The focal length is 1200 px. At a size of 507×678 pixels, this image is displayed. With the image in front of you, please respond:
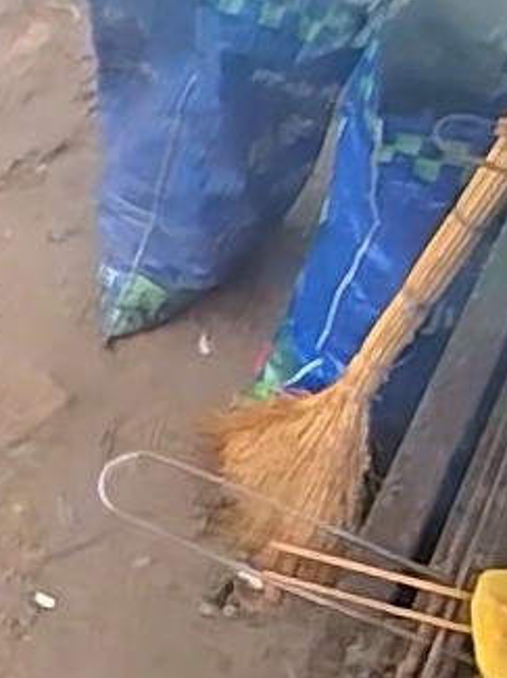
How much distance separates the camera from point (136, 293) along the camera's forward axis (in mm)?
1514

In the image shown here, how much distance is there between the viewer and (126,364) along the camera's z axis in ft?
5.020

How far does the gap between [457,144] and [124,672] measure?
63.6 centimetres

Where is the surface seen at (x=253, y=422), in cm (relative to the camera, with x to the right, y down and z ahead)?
(0.0, 9.5, 136.4)

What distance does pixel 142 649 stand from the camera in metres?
1.284

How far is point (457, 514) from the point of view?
861 mm

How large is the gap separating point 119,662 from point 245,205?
55.8cm

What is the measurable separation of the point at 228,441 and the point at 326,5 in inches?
18.60

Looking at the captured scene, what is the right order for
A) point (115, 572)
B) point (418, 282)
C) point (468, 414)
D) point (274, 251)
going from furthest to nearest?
point (274, 251), point (115, 572), point (418, 282), point (468, 414)

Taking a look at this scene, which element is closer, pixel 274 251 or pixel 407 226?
pixel 407 226

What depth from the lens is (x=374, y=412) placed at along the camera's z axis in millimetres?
1245

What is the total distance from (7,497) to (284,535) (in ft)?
1.083

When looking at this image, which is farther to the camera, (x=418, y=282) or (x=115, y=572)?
(x=115, y=572)

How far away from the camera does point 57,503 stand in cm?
138.1

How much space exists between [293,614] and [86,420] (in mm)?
353

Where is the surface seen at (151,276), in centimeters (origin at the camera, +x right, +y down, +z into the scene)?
(-12.8, -7.7, 151.3)

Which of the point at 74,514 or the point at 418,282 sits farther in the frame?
the point at 74,514

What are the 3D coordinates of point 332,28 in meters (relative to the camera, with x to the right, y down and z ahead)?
(0.081, -0.317, 1.287)

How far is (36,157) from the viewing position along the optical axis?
1.711m

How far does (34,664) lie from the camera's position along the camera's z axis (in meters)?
1.276

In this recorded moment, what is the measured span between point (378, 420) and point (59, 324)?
0.489 metres

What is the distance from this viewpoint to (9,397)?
148.1 centimetres

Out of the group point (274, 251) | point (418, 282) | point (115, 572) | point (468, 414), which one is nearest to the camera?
point (468, 414)
